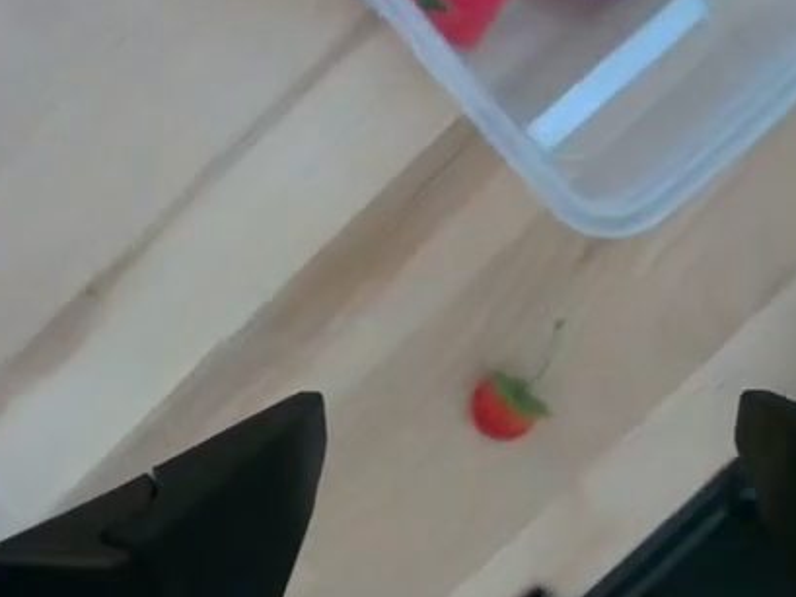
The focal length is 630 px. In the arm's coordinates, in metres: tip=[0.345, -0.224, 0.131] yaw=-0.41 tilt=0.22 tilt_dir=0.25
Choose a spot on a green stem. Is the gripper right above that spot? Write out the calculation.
Green stem: pixel (551, 352)
Going straight down, the gripper lands at: (445, 291)
Offset right in the image ≈ 0.042 m
Offset up in the image ≈ -0.026 m
Image right, in the arm's axes = (cos(yaw), sin(yaw)) = (cos(-0.41), sin(-0.41)) = (0.917, -0.399)
Image up, in the arm's axes = (-sin(yaw), cos(yaw)) = (0.399, 0.917)
Move = offset right * image right + offset up * image up = 0.042 * (0.917, -0.399) + (-0.026) * (0.399, 0.917) = (0.028, -0.041) m
Goal = tip + move = (0.345, -0.224) + (0.028, -0.041) = (0.373, -0.265) m
Length of the move = sqrt(0.028^2 + (-0.041)^2) = 0.050 m
Lined up (within 0.02 m)? 0.050 >= 0.02, so no
